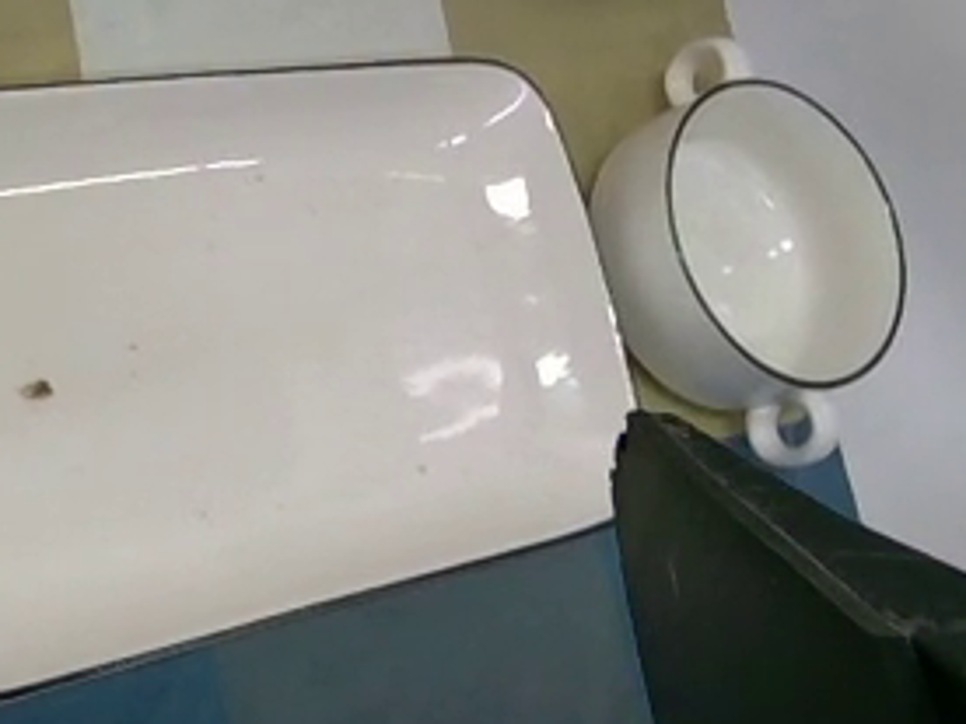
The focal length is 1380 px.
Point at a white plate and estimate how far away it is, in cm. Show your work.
Position in the image: (225, 351)
Edges: (145, 83), (263, 616)
Span in the image = √((263 - 145)² + (616 - 83)²) = 546 px
Actual span ≈ 15.3 cm
Distance = focal length · actual span / span in the image = 1380 · 15.3 / 546 = 38.7 cm
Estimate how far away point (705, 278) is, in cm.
48.5
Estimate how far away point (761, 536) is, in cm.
11.0
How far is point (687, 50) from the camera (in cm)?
49.3
